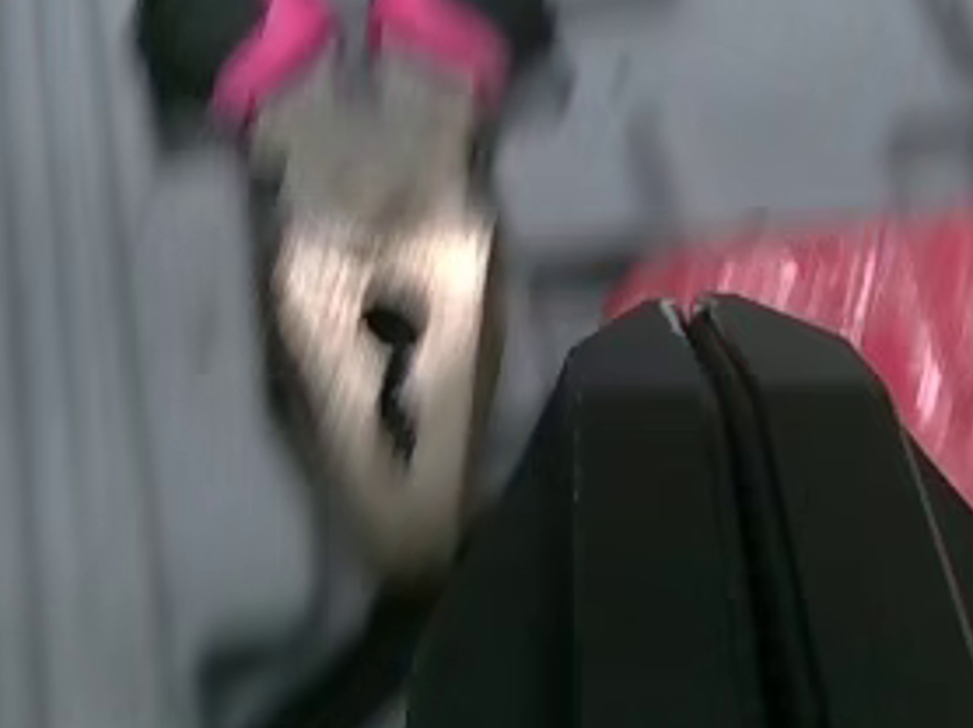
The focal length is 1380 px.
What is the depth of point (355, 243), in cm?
15.6
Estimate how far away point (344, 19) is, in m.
0.181
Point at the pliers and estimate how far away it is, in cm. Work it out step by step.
Location: (379, 225)
Edges: (142, 56), (547, 0)
Span in pixels = sqrt((547 - 142)**2 + (56 - 0)**2) = 409 px
Physical span ~ 4.9 cm
Depth = focal length * physical span / span in pixels = 1380 * 4.9 / 409 = 16.5 cm
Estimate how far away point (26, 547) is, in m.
0.136
